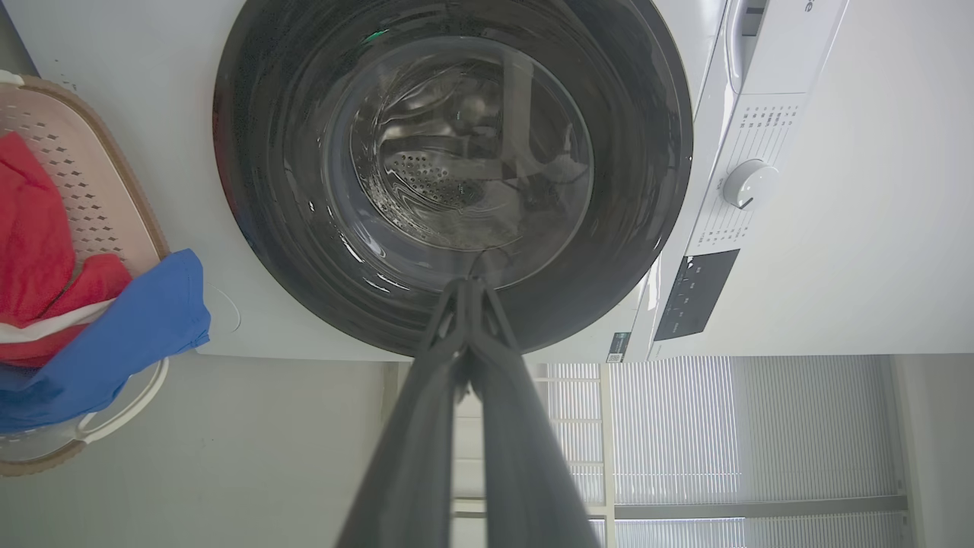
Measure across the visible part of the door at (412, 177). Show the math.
Actual size ≈ 48.6 cm
Endpoints: (221, 177), (688, 177)
Size in the image = 688 - 221 = 467 px
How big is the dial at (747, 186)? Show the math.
Actual size ≈ 5.7 cm
Endpoints: (736, 207), (762, 161)
Size in the image = sqrt((762 - 736)^2 + (207 - 161)^2) = 53 px
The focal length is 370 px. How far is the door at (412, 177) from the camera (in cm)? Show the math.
Depth = focal length * actual size / size in the image = 370 * 48.6 / 467 = 38.5 cm
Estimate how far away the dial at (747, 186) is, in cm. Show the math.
Depth = focal length * actual size / size in the image = 370 * 5.7 / 53 = 39.8 cm
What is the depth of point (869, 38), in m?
0.356
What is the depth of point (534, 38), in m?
0.334
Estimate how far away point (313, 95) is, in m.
0.358
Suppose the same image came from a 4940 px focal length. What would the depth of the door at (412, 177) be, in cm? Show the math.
Depth = focal length * actual size / size in the image = 4940 * 48.6 / 467 = 514.1 cm
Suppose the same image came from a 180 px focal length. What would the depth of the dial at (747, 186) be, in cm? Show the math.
Depth = focal length * actual size / size in the image = 180 * 5.7 / 53 = 19.4 cm
